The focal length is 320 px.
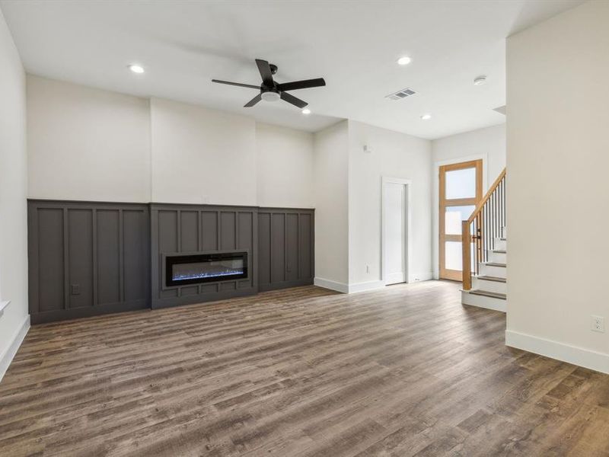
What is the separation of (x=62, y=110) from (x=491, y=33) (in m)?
5.37

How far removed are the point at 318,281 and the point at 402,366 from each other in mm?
3955

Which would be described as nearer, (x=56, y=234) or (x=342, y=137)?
(x=56, y=234)

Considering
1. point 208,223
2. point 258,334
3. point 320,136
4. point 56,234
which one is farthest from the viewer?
point 320,136

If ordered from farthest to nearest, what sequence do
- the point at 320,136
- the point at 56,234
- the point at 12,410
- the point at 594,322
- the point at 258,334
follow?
the point at 320,136 > the point at 56,234 > the point at 258,334 > the point at 594,322 > the point at 12,410

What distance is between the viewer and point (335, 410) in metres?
2.19

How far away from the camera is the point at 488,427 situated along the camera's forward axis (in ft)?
6.50

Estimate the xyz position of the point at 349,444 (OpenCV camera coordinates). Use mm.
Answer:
(254, 1227, 1841)

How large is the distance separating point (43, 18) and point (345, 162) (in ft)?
14.7

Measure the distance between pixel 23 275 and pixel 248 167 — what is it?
349 cm

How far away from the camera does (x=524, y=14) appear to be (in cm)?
299

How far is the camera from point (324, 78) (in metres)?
4.37

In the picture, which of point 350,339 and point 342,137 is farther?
point 342,137

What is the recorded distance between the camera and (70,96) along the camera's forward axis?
450 centimetres

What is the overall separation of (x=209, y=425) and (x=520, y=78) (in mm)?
4067

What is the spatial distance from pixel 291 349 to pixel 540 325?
2435 millimetres

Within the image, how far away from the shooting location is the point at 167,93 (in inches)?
190

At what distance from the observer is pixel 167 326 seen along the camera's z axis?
4085 millimetres

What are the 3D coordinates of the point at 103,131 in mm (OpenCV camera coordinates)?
(-2935, -1416, 4734)

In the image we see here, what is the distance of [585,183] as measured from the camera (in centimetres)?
282

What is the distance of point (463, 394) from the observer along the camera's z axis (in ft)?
7.78

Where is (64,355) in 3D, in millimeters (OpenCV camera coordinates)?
(-2342, 1236, 3168)

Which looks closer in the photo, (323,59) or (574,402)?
(574,402)
